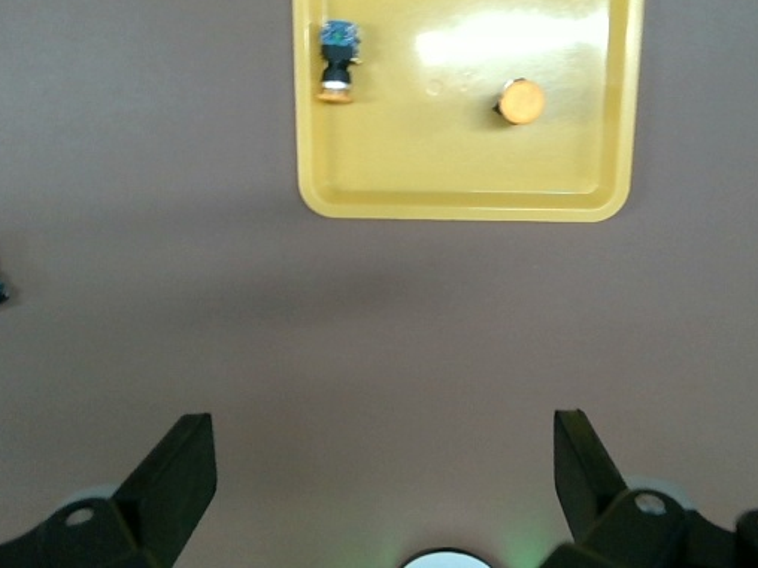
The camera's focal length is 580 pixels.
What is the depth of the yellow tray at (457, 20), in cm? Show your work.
Actual size ≈ 33.2 cm
Edges: (296, 82), (636, 82)
Size in pixels = 636 - 296 = 340 px
Depth = focal length * actual size / size in pixels = 580 * 33.2 / 340 = 56.6 cm
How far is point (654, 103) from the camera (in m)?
0.58
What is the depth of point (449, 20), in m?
0.58
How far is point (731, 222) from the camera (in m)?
0.60
